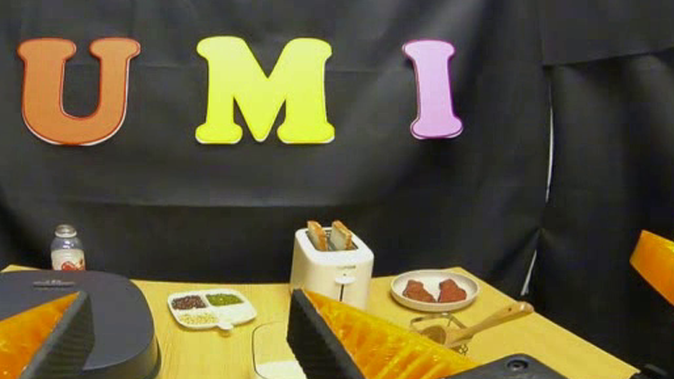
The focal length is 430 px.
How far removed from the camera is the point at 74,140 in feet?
2.642

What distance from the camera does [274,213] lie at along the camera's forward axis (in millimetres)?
1001

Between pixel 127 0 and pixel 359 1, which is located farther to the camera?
pixel 359 1

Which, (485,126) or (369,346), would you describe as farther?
(485,126)

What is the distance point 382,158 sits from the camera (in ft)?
3.379

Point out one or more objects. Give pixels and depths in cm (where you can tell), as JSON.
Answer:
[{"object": "dark rice cooker", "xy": [105, 328], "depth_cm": 34.3}, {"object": "small divided dish", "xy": [211, 308], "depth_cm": 73.8}, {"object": "wire chopstick holder", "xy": [443, 328]}]

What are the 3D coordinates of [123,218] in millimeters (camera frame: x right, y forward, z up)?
(-484, 881, -90)

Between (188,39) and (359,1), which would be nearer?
(188,39)

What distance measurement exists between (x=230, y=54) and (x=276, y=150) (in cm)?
27.8

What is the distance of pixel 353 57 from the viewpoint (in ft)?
3.249

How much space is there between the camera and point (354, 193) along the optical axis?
1037 millimetres

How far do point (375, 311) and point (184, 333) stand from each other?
1.168 feet

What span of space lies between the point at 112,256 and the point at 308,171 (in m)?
0.528

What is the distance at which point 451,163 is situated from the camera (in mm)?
1082

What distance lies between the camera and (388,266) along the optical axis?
43.41 inches

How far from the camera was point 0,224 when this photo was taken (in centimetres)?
78.2

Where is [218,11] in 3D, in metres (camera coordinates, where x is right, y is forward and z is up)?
(-0.263, 0.869, 0.474)

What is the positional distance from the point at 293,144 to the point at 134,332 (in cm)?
70.2
